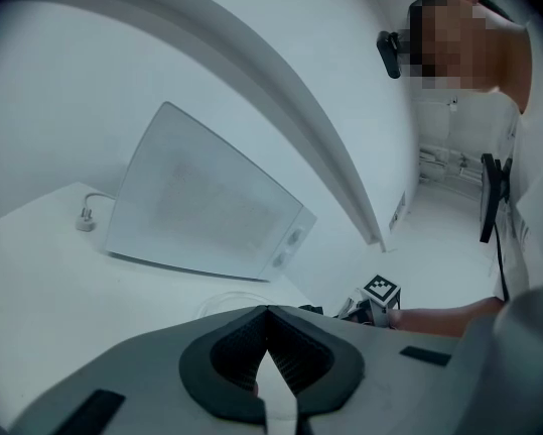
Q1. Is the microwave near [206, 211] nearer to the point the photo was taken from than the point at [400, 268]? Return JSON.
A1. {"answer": true}

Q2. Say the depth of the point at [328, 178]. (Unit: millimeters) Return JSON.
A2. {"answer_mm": 1034}

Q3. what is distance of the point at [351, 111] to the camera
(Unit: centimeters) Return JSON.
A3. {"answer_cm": 71.9}

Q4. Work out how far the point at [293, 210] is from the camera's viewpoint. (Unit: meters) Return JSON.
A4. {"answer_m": 0.383}

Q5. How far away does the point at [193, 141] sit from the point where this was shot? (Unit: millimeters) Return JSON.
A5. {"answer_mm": 201}

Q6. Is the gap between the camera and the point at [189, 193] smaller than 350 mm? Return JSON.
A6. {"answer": true}

